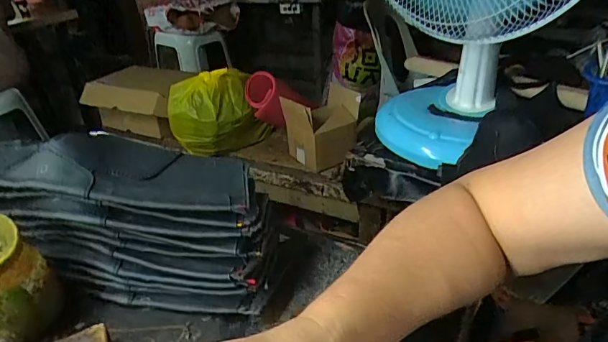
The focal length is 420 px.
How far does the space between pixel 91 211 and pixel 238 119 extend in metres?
0.760

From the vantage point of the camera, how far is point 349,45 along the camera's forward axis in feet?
6.279

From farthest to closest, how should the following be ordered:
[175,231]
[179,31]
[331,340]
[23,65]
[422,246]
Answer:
[179,31] → [23,65] → [175,231] → [422,246] → [331,340]

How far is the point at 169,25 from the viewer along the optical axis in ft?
6.603

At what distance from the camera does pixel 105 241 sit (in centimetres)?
35.0

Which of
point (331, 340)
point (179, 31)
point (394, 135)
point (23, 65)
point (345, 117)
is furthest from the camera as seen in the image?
point (179, 31)

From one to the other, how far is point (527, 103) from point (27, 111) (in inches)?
67.28

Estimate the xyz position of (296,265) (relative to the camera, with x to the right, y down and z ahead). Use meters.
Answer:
(-0.007, 0.086, 0.381)

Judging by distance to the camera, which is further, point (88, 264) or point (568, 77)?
point (568, 77)

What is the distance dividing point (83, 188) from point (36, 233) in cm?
9.2

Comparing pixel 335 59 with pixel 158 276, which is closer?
pixel 158 276

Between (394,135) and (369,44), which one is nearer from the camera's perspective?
(394,135)

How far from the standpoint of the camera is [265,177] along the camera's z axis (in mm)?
1081

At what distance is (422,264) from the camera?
0.929 feet

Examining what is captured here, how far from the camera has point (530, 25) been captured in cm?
53.4

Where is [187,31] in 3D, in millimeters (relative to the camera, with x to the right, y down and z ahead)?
(-567, -676, 2027)

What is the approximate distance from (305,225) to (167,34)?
1.361 m

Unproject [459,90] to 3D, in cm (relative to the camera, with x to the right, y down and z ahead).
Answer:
(27.9, -14.5, 74.9)

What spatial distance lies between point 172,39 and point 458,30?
5.907 feet

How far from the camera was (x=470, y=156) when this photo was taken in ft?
2.068

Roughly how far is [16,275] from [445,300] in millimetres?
319

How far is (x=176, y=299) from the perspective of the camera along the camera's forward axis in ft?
1.161

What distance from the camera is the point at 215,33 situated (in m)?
2.175
